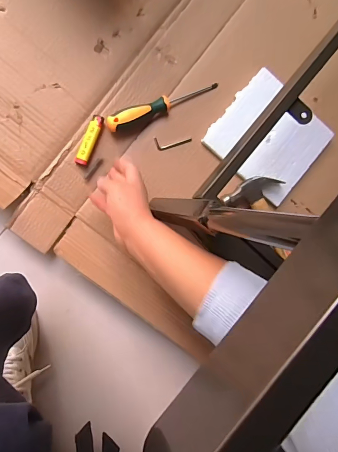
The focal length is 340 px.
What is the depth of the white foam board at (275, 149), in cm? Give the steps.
Opposite edges: (234, 96), (313, 163)
True size across the line of sight ≈ 17.3 cm
Apparent size = √((313 − 234)² + (163 − 96)²) = 104 px
Depth = focal length × true size / apparent size = 340 × 17.3 / 104 = 56.6 cm
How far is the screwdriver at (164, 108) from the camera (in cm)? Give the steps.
Opposite edges: (106, 125), (218, 84)
True size across the line of sight ≈ 18.9 cm
Apparent size = √((218 − 106)² + (125 − 84)²) = 119 px
Depth = focal length × true size / apparent size = 340 × 18.9 / 119 = 54.0 cm
